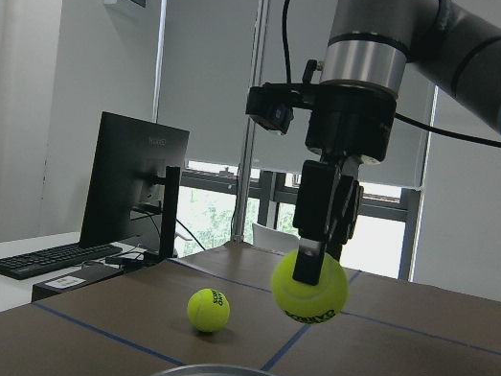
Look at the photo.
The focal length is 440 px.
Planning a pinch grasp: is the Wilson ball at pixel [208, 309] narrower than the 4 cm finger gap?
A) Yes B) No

B

